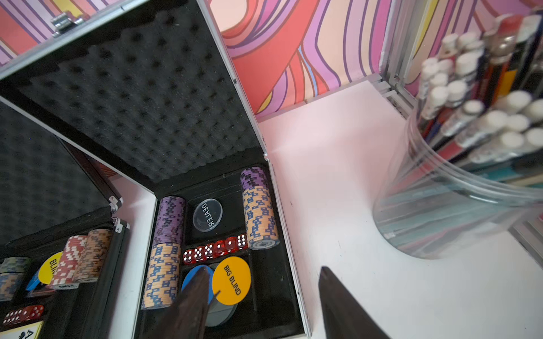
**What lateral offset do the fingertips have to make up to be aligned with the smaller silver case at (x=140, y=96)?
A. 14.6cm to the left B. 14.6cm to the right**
A

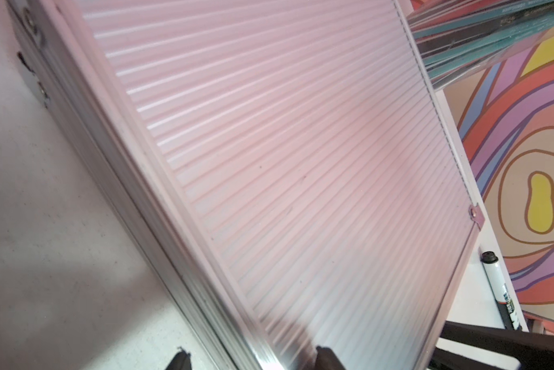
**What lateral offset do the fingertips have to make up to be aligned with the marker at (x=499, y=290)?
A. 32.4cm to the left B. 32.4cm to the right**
B

